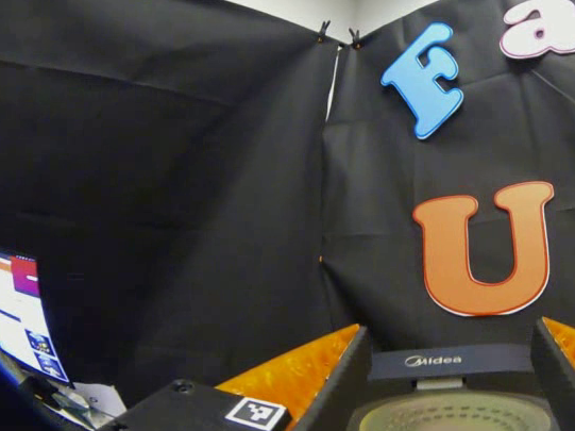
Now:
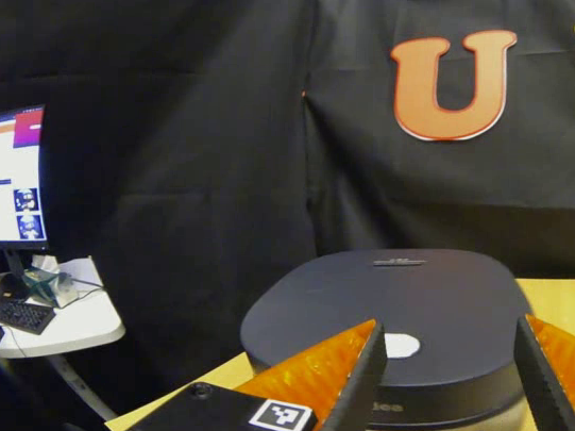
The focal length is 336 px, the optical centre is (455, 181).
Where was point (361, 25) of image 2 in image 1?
[376, 176]
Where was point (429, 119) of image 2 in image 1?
[466, 294]
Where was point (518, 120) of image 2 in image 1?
[566, 289]
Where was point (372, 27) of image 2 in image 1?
[388, 179]
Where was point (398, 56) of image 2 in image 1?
[421, 219]
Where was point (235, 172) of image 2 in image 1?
[255, 342]
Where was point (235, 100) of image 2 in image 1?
[245, 264]
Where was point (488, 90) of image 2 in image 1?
[529, 258]
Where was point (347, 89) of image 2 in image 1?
[368, 253]
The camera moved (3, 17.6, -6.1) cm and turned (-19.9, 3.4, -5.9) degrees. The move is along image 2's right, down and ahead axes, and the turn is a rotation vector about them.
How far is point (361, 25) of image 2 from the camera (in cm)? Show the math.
In image 1: (376, 176)
Lens distortion: too large to triangulate
Depth ≈ 85.0 cm
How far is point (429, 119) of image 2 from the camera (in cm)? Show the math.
In image 1: (466, 294)
Lens distortion: too large to triangulate
Depth ≈ 76.9 cm
